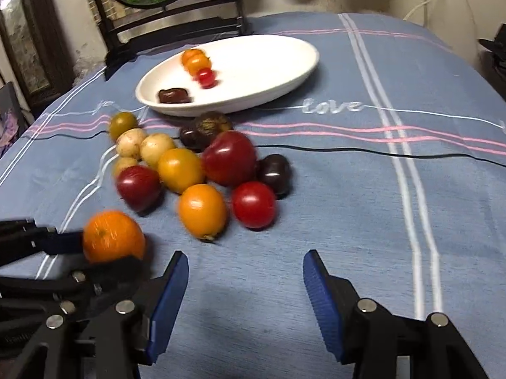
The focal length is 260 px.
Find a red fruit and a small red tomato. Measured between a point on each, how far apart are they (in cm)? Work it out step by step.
Red fruit: pixel (228, 160), depth ~ 17.2 cm
Small red tomato: pixel (254, 202), depth ~ 17.1 cm
Offset in the image plane ~ 3.3 cm
Depth offset = 17.2 - 17.1 = 0.1 cm
Distance = sqrt(offset in the image plane**2 + depth offset**2) = sqrt(3.3**2 + 0.1**2) = 3.3 cm
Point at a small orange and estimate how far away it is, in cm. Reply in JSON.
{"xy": [112, 236], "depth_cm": 15.1}
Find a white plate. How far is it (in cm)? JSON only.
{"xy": [256, 69], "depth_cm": 35.3}
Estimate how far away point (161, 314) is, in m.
0.08
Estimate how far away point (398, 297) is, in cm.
12.5
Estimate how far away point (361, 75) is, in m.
0.29
